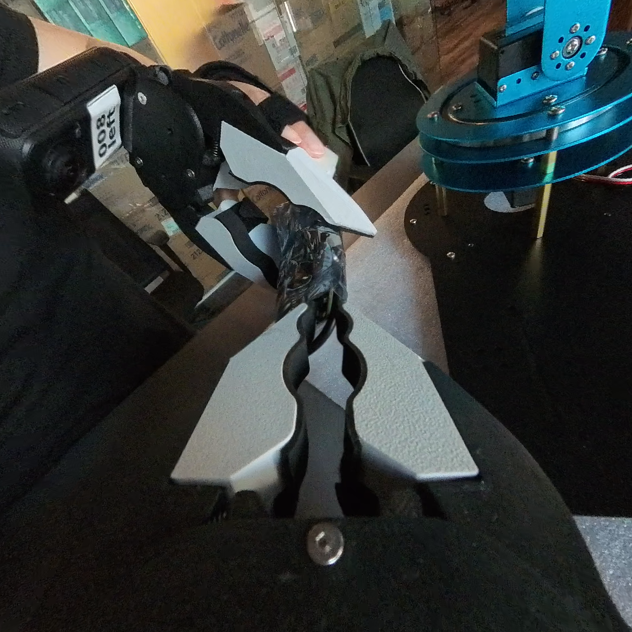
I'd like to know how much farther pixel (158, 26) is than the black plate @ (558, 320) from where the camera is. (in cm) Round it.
173 centimetres
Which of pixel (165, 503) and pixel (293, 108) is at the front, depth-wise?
pixel (165, 503)
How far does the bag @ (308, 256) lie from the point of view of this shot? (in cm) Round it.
17 centimetres
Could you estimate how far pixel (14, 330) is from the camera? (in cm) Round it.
23 centimetres
